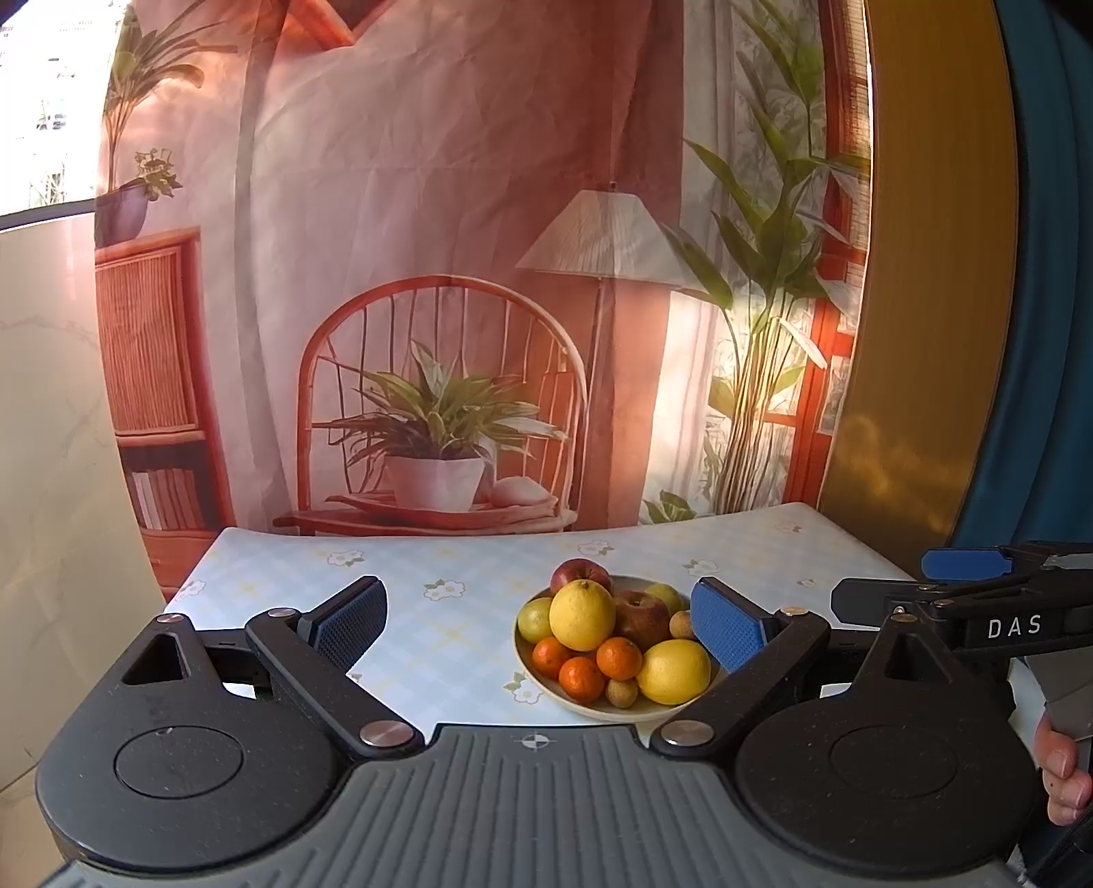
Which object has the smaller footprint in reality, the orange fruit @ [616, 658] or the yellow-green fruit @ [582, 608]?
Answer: orange fruit
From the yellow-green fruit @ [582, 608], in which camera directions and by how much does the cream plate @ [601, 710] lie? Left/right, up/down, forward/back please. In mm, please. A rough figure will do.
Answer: 17 to the right, then 88 down, then 10 back
